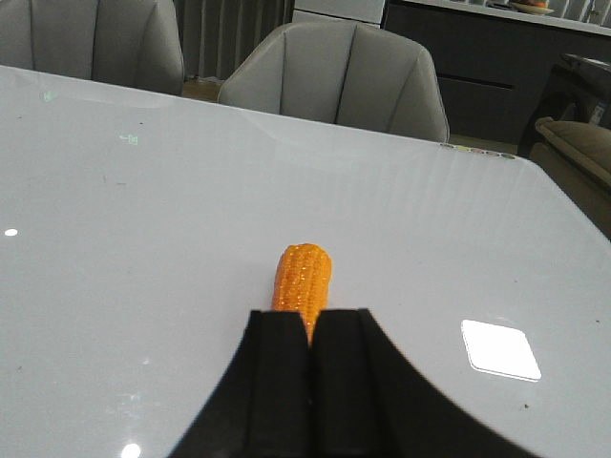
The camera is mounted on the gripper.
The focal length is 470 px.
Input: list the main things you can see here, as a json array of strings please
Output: ["white table", "orange corn-like object", "flat white square", "grey padded chairs", "dark gripper", "dark cabinet"]
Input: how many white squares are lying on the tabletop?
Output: just one
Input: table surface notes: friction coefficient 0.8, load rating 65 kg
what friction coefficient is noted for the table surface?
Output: 0.8
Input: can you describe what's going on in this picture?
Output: a dark gripper reaches in from the bottom over a glossy white table, with a bumpy orange piece that looks like corn just in front of it. a flat white square lies off to the right. grey padded chairs and a dark cabinet are in the background.
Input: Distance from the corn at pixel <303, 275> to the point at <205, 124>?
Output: About 480 millimeters.
